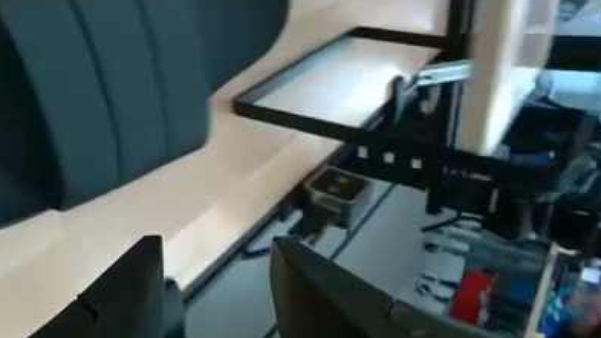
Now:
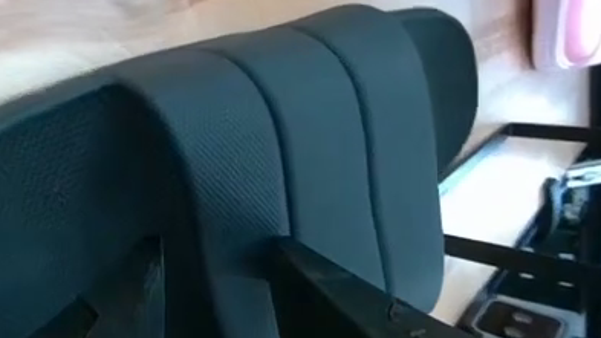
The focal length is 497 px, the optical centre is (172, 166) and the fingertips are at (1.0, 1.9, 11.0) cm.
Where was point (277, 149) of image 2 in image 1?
[84, 41]
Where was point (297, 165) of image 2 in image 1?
[100, 53]
